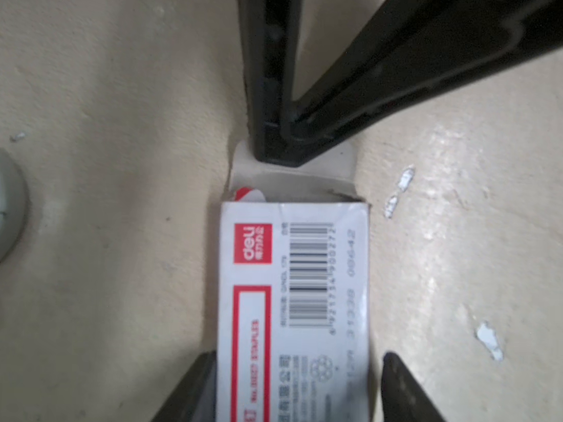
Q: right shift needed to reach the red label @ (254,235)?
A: No
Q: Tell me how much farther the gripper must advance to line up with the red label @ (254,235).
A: Still 0.5 in.
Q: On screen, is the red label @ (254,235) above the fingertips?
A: Yes.
